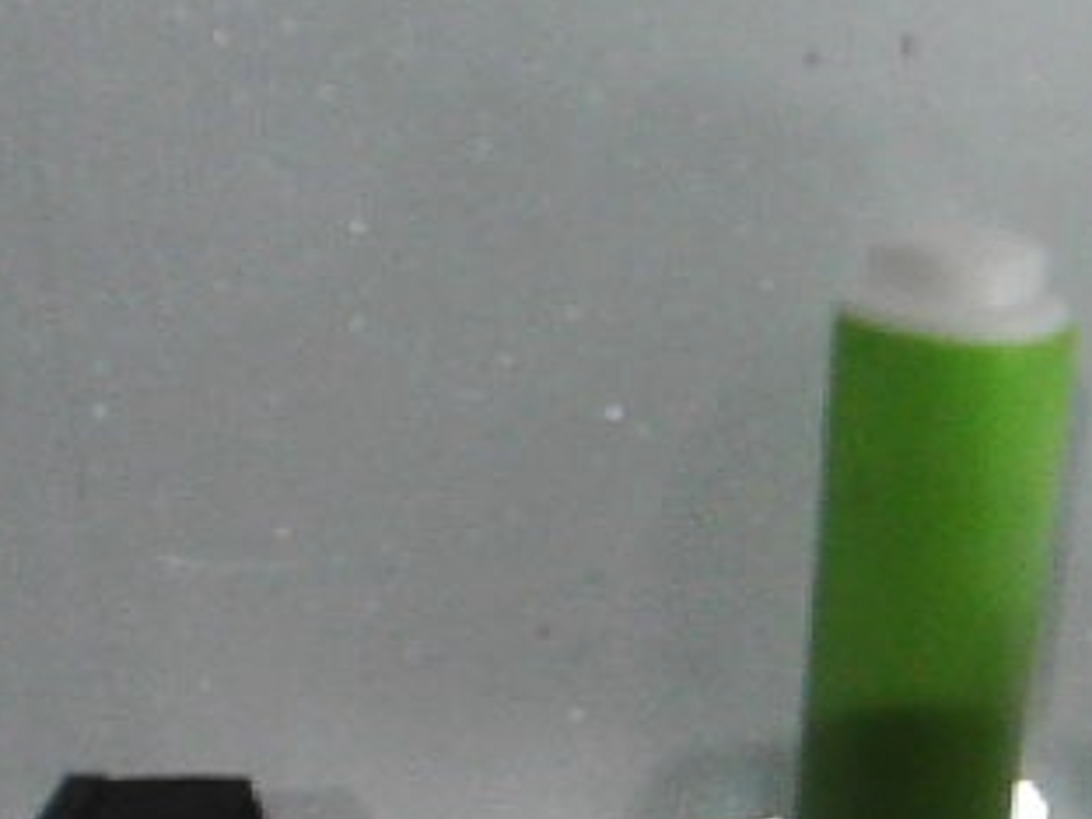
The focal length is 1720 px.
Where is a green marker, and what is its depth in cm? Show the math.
Pixel: (957, 348)
Opposite edges: (802, 762), (1014, 783)
Size in the image = sqrt((1014 - 802)^2 + (783 - 762)^2) = 213 px
Real size ≈ 1.4 cm
Distance = focal length * real size / size in the image = 1720 * 1.4 / 213 = 11.3 cm
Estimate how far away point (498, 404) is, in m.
0.122
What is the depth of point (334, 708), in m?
0.127
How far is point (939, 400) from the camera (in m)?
0.108
